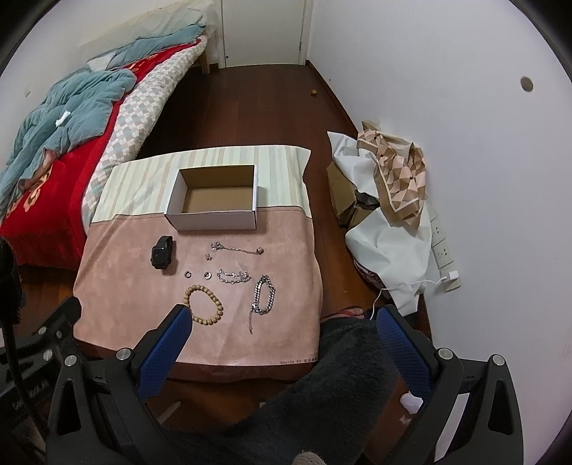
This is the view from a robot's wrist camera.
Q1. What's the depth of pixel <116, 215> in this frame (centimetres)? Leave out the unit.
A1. 44.1

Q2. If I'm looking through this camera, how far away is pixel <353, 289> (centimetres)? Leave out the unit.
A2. 87.1

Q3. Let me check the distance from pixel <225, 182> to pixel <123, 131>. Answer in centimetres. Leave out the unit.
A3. 54.5

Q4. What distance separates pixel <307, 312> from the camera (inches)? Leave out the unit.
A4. 15.6

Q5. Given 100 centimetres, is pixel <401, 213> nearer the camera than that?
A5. Yes

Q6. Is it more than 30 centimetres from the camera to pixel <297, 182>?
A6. Yes

